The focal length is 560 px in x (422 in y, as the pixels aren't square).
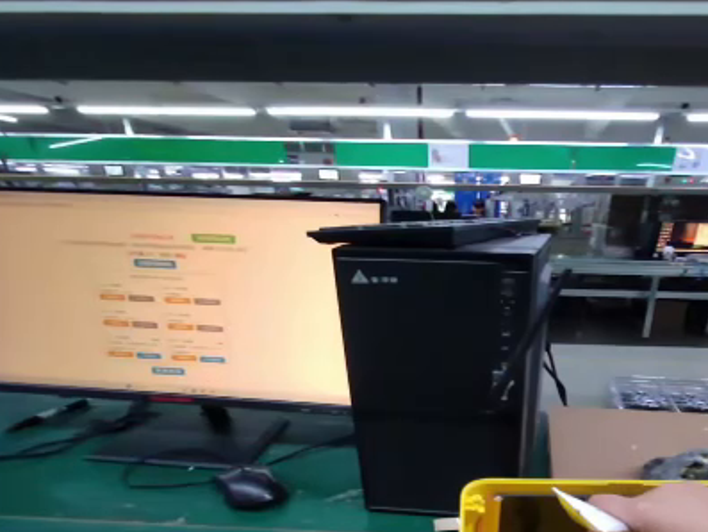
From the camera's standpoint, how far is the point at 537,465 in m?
0.614

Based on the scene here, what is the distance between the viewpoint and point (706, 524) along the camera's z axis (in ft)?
0.781

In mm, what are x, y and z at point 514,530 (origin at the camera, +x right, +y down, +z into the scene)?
(135, 306, 428)

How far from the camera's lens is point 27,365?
817 millimetres

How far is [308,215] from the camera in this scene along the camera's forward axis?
0.702 m

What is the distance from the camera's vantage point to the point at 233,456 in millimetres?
735

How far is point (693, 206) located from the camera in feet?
13.549

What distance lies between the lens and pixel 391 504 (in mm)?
529

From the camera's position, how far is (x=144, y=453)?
76.4cm

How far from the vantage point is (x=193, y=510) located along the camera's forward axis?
59.3cm
